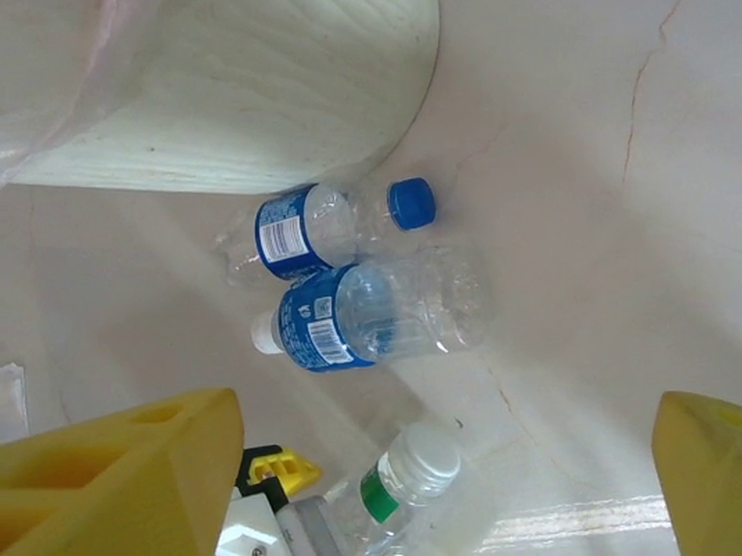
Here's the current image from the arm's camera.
Estimate the width of the blue-capped bottle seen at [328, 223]: is it above 8 cm? (Y/N) N.
In the image, is the blue label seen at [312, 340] down or up with respect to the blue-capped bottle? Down.
